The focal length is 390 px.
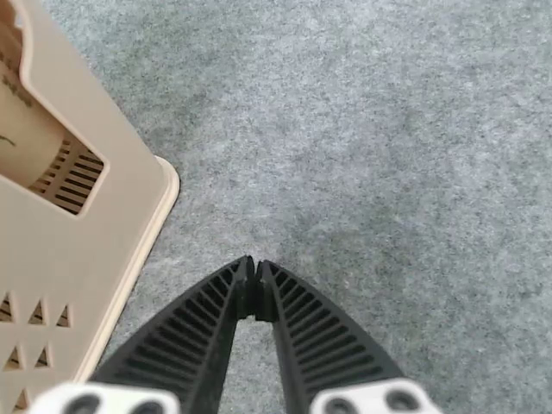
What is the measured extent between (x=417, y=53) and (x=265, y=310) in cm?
17.4

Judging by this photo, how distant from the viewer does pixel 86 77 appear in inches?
4.91

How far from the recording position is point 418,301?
17.1 cm

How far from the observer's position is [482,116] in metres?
0.200

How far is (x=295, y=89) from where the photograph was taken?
21.7 cm

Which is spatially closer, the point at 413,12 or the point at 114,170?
the point at 114,170

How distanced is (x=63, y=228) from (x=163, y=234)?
0.063 meters

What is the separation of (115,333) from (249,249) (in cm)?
7.2

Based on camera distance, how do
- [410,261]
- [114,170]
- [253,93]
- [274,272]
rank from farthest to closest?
[253,93] → [410,261] → [114,170] → [274,272]

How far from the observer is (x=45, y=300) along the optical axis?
5.28 inches

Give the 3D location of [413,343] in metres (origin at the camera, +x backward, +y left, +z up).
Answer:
(-0.166, -0.054, -0.058)

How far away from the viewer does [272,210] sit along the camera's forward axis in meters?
0.192

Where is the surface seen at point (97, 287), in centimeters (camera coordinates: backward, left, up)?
(-16.3, 7.8, -3.3)

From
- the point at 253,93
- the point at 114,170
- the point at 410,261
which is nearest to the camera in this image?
the point at 114,170

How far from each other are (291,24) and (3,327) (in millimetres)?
208

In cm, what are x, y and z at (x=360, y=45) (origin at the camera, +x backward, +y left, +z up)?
(-22.4, -4.3, 9.3)

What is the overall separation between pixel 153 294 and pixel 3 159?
0.094 m

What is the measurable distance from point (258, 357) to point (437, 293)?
0.083 meters

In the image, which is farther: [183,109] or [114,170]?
[183,109]

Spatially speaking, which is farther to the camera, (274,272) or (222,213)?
(222,213)

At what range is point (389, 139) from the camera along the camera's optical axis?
0.659 ft

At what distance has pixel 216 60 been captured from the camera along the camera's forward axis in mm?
229

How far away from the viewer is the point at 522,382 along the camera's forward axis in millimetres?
156
